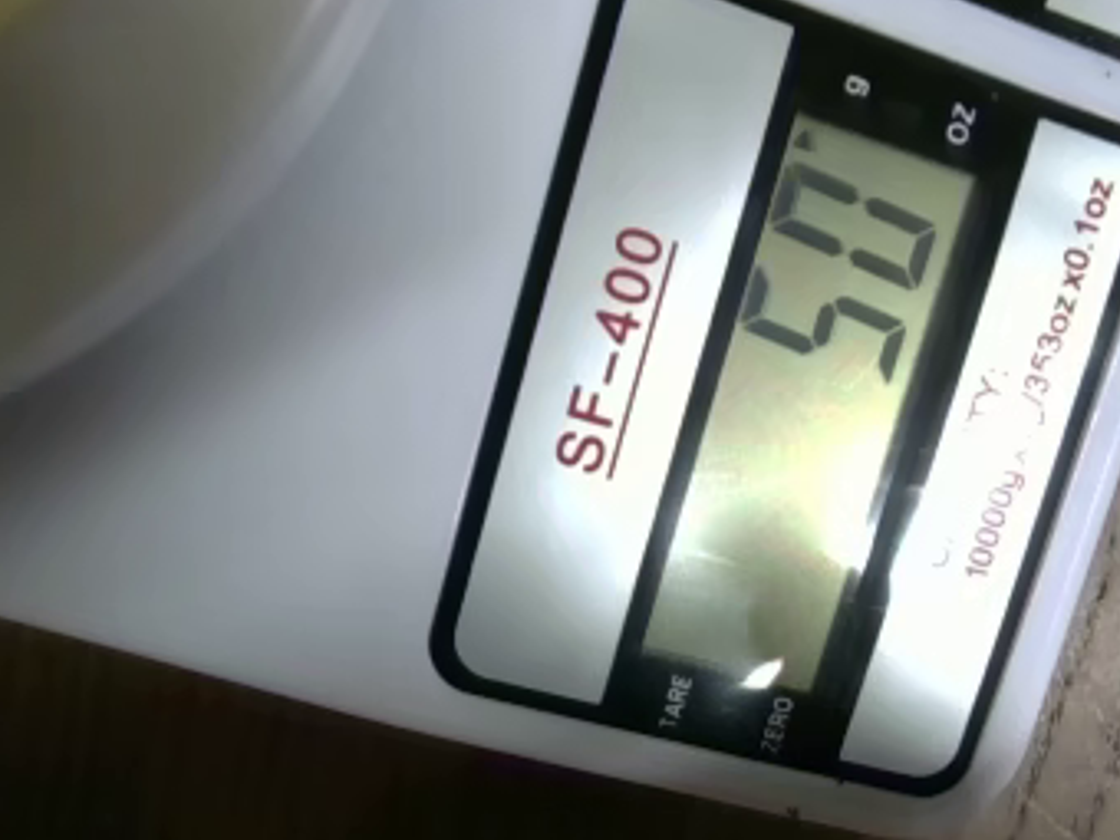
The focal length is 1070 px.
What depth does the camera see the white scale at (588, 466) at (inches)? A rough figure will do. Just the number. 4
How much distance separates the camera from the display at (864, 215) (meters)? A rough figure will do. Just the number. 0.10
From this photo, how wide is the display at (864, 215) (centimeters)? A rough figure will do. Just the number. 2
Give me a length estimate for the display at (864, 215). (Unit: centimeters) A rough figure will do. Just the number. 5
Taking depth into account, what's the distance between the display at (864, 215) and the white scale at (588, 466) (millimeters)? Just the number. 35
